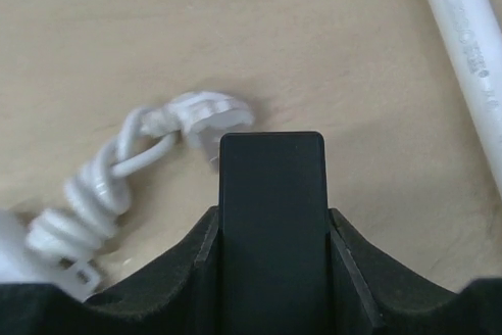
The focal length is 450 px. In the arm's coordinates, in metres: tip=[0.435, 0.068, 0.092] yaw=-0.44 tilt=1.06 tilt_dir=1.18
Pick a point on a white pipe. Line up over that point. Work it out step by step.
White pipe: at (495, 97)
Where the gripper would land: (277, 223)
Gap right in the picture ≈ 0.093 m
Gap up in the picture ≈ 0.057 m
Picture right, in the arm's axes = (cos(yaw), sin(yaw)) = (cos(-0.44), sin(-0.44)) = (0.905, -0.426)
Picture up, in the arm's axes = (-sin(yaw), cos(yaw)) = (0.426, 0.905)
Move = gap right × picture right + gap up × picture up = 0.093 × (0.905, -0.426) + 0.057 × (0.426, 0.905) = (0.108, 0.012) m
Goal = tip + move = (0.435, 0.068) + (0.108, 0.012) = (0.543, 0.080) m
Distance to move = √(0.108² + 0.012²) = 0.109 m
Already lined up (within 0.02 m)? 0.109 ≥ 0.02, so no
